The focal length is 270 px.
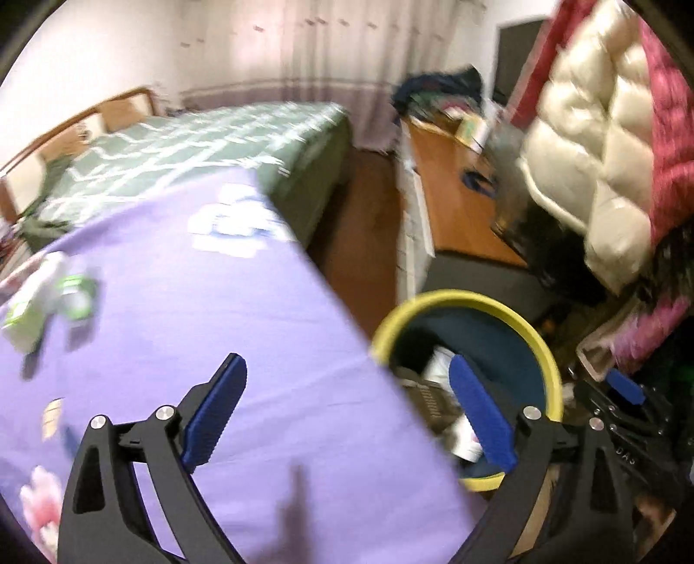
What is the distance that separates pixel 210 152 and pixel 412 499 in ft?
4.13

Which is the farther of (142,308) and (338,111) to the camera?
(338,111)

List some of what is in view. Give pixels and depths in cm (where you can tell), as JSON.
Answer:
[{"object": "green-white wrapper", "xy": [77, 297]}, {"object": "purple cloth", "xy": [243, 330], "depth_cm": 20.3}]

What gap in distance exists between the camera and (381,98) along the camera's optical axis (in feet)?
7.08

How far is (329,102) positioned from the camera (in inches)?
88.94

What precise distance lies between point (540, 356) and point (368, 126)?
2.73m

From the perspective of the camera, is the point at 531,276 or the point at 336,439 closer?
the point at 336,439

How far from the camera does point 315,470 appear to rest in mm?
136

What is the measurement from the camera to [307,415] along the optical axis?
16.1 centimetres

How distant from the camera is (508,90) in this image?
0.99 m

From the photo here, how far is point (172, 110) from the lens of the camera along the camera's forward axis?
83.57 inches

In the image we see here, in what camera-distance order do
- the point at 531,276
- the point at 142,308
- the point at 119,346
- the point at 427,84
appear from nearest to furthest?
1. the point at 119,346
2. the point at 142,308
3. the point at 531,276
4. the point at 427,84

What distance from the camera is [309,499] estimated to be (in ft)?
0.40

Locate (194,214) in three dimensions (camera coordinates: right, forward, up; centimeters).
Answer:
(-19.7, 30.2, 9.4)

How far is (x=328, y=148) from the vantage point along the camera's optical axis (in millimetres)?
1299

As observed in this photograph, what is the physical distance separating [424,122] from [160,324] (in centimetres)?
188.2

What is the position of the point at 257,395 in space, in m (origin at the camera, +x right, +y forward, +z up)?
(-0.060, 0.168, -0.076)

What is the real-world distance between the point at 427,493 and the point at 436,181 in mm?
916
